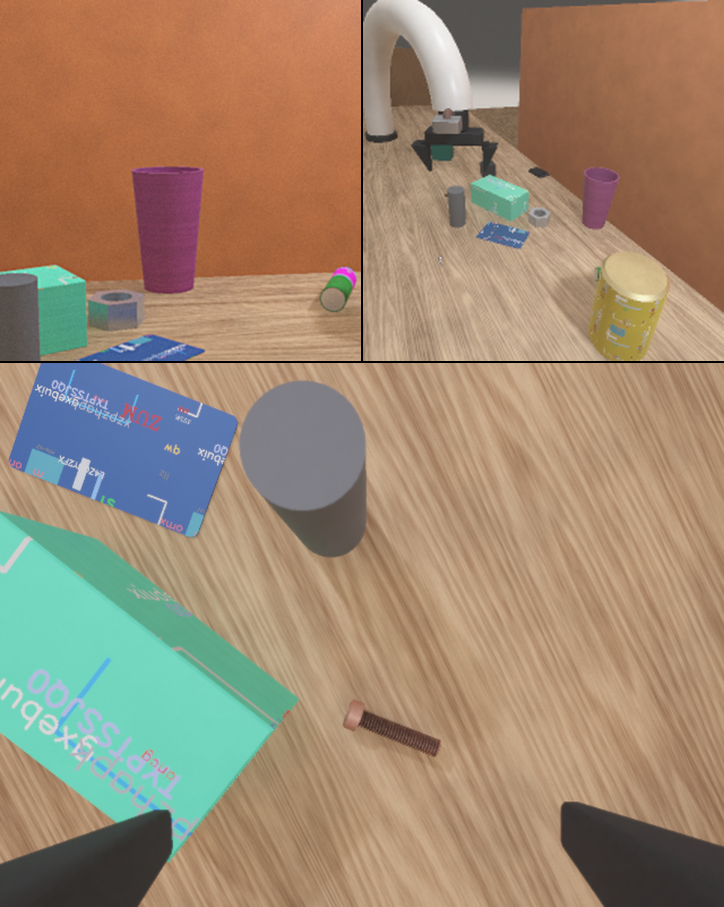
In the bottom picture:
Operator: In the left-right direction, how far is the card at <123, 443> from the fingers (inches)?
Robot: 4.0 inches left.
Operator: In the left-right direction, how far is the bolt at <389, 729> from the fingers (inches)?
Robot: 0.4 inches right.
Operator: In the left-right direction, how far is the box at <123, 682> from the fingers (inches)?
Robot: 3.0 inches left.
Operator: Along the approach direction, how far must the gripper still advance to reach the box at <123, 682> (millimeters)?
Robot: About 18 millimeters.
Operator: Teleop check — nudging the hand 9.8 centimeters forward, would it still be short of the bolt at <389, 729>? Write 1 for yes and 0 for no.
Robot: 0
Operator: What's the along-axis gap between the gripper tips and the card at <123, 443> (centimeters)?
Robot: About 6.6 centimeters.
